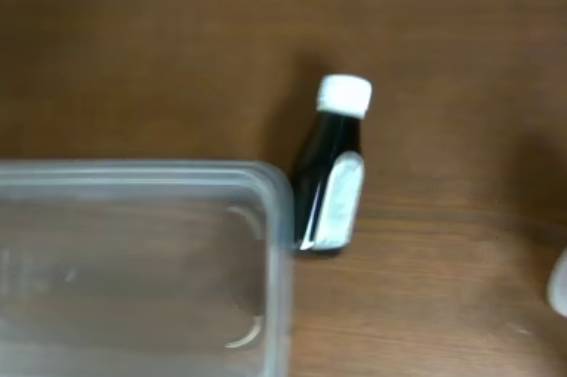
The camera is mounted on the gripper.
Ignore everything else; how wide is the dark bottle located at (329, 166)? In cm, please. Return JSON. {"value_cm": 4.2}
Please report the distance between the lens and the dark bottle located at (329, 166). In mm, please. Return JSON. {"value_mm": 304}
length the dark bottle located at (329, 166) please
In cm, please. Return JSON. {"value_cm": 11.6}
